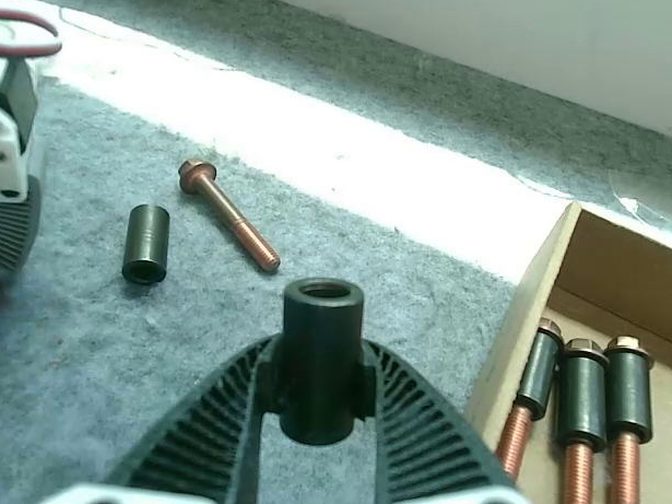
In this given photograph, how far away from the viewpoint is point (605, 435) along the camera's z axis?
7.39 inches

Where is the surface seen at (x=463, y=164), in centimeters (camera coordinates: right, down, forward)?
(8.3, -5.7, 32.0)

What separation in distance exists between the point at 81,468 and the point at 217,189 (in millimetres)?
138

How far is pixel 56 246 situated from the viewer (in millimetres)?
228

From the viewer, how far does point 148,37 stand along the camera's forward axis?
364mm

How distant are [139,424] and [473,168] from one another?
241mm

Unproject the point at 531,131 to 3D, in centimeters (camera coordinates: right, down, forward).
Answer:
(14.3, -8.8, 36.0)

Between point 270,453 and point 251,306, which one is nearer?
point 270,453

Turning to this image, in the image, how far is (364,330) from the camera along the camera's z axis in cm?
22.2

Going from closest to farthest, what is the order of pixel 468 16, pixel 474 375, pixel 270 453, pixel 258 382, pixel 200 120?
pixel 258 382, pixel 270 453, pixel 474 375, pixel 200 120, pixel 468 16

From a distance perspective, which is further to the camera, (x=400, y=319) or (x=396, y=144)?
(x=396, y=144)

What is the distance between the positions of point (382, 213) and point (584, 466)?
154 mm

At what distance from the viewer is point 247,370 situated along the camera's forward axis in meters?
0.109

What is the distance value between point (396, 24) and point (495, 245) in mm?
240

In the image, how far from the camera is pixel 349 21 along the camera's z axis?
1.417 ft

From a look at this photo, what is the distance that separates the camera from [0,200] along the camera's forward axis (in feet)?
0.582

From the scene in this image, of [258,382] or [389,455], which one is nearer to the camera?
[389,455]

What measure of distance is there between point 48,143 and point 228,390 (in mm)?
234

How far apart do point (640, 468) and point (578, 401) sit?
3.9 cm

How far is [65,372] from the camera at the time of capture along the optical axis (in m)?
0.190

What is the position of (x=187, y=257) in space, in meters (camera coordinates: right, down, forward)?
(-0.070, 0.003, 0.235)

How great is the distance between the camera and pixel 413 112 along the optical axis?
0.353 m

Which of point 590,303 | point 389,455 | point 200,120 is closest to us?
point 389,455
